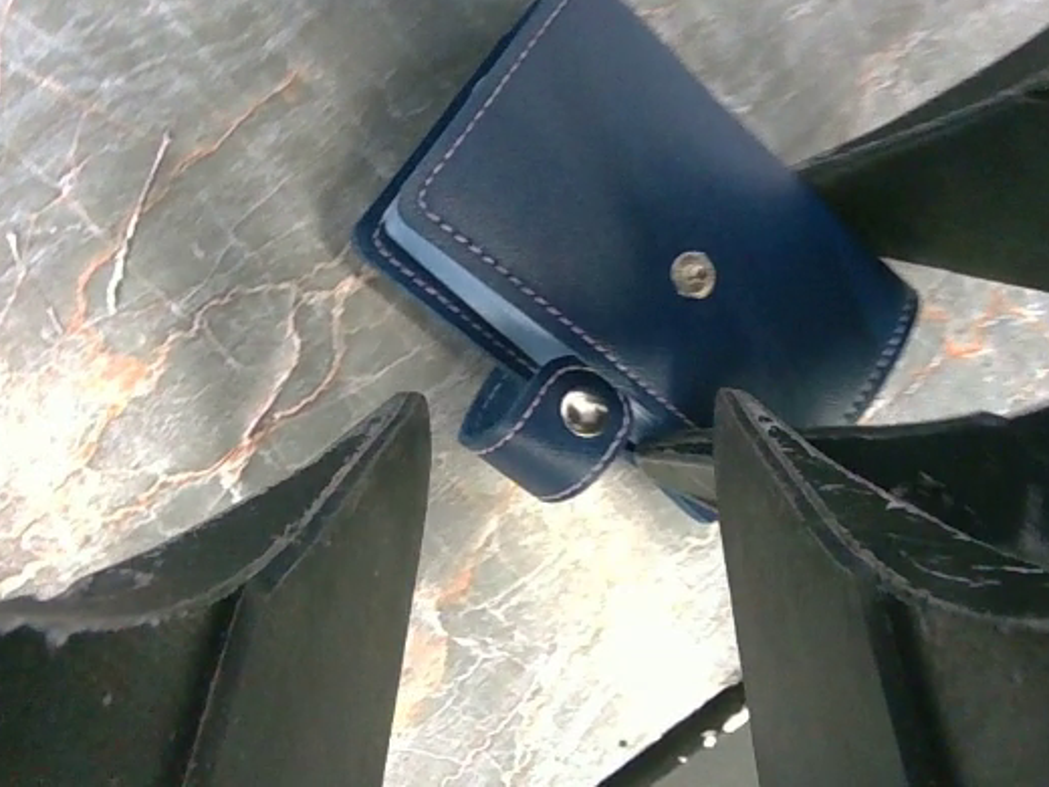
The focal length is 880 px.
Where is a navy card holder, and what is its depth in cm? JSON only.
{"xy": [594, 222], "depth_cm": 15.9}
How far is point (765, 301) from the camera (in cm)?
17.4
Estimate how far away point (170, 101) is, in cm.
16.5
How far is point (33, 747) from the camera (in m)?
0.047
